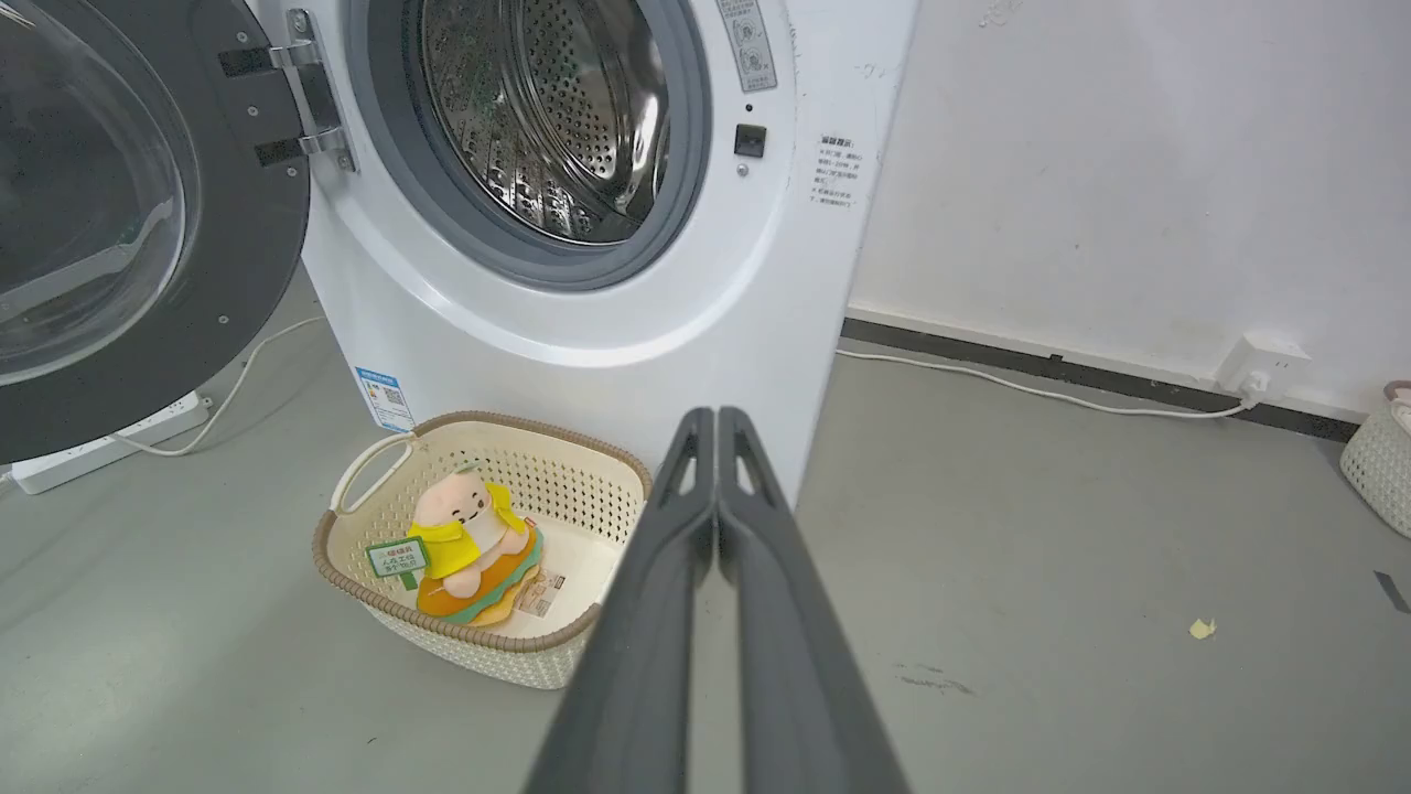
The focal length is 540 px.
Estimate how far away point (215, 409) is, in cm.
85.8
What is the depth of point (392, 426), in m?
0.772
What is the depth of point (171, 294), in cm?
45.8
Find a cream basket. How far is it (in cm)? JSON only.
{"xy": [575, 481], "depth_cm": 65.3}
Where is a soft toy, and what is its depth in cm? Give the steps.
Position in the image: (482, 542)
Opposite edges: (413, 515), (519, 585)
Span in pixels = √((519 - 413)² + (585 - 515)²) = 127 px
Physical span ≈ 13.4 cm
Depth = focal length × physical span / span in pixels = 540 × 13.4 / 127 = 57.0 cm
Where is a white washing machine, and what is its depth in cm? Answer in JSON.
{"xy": [560, 178], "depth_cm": 80.8}
